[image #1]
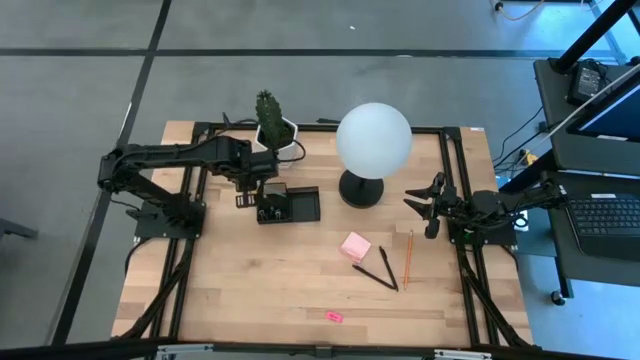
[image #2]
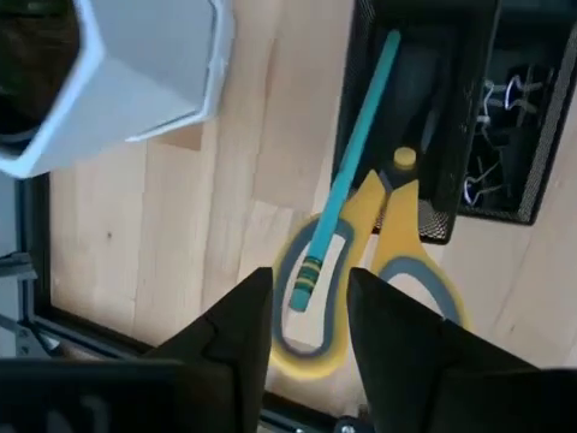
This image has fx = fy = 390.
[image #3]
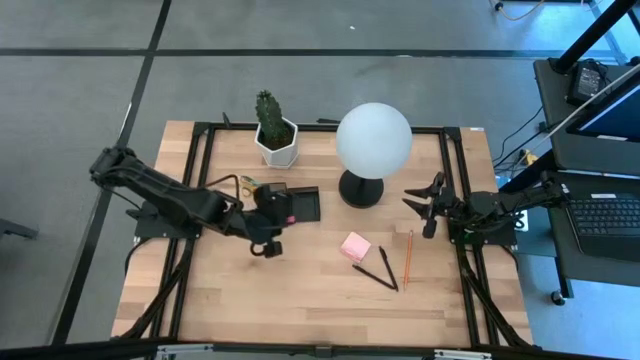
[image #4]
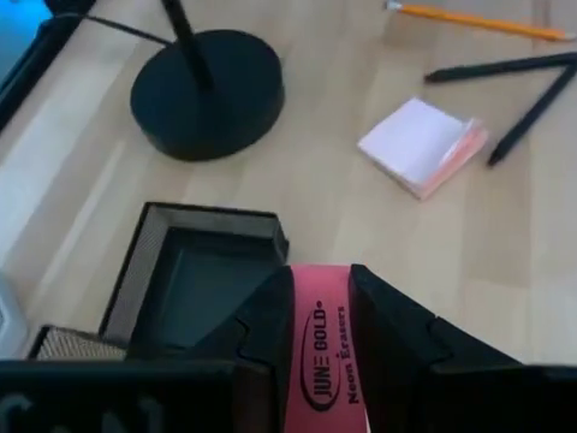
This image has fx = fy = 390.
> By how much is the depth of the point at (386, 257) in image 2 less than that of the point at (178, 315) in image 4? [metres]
0.134
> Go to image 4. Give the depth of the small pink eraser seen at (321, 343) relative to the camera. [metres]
0.089
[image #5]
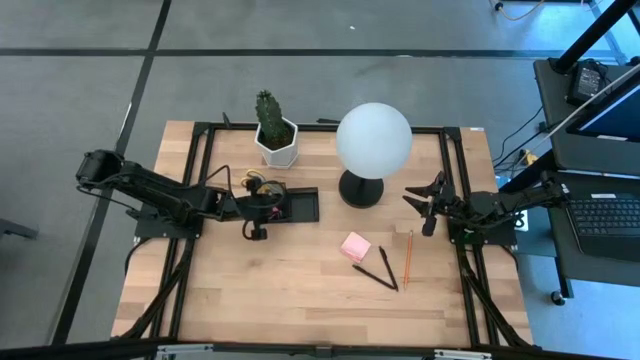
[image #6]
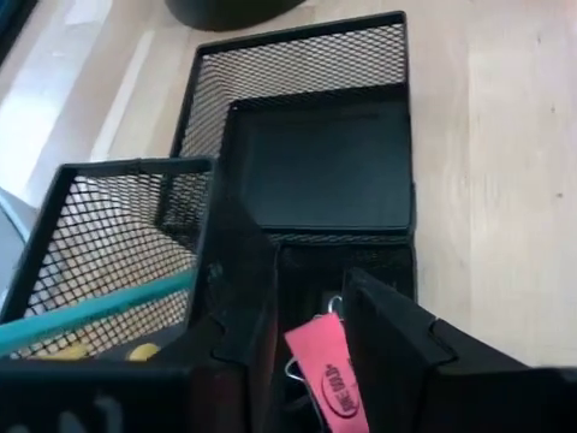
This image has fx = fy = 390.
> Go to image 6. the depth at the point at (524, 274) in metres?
0.160
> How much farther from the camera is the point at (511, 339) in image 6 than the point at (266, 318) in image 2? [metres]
0.068
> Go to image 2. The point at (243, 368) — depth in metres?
0.061
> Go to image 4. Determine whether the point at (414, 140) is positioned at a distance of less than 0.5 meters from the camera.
Yes
